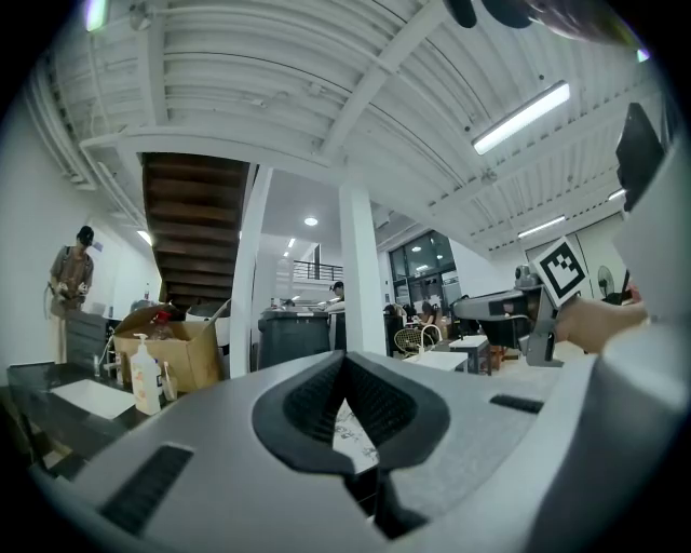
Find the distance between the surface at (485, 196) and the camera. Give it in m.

Its depth is about 2.059 metres.

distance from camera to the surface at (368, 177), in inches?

Somewhere near 66.9 inches.

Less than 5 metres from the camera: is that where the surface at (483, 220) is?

yep

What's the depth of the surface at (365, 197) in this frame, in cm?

The camera is 154.0 centimetres from the surface at (365, 197).

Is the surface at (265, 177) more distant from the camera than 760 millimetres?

yep

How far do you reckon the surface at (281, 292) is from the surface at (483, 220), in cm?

Approximately 415.8 centimetres.

